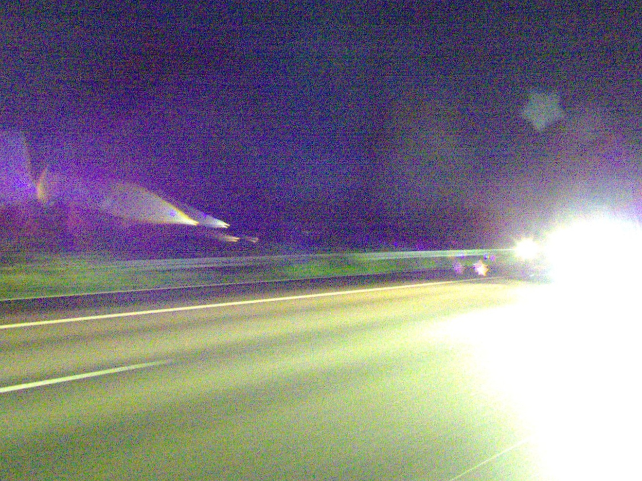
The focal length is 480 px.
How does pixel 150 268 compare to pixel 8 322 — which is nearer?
pixel 8 322

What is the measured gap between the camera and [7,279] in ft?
38.9

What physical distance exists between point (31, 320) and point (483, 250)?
22193 mm

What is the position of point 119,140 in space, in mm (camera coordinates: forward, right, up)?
(17841, -7389, 3546)

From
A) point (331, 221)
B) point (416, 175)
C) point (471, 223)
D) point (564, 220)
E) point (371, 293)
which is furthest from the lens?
point (471, 223)

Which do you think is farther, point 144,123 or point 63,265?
point 144,123

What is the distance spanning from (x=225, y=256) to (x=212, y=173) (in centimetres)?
322

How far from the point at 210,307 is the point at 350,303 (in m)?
2.95

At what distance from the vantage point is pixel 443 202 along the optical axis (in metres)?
28.3

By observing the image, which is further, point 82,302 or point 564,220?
point 564,220

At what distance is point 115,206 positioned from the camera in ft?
59.1

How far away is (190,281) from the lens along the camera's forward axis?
15003 millimetres

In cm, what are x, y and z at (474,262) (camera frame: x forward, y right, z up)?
(2476, 794, -109)

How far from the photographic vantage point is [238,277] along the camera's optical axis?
16.1 metres

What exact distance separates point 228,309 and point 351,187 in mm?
22946

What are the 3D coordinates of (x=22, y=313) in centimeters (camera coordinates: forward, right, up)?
(940, -572, -135)

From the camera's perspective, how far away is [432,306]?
394 inches

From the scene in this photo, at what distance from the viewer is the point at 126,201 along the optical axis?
17.7 metres

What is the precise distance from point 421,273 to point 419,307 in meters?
9.15

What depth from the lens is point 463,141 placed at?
31.0 metres

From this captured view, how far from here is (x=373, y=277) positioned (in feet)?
56.3

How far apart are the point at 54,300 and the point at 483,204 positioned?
29.1 meters

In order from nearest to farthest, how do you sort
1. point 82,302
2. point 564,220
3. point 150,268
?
point 82,302 < point 150,268 < point 564,220
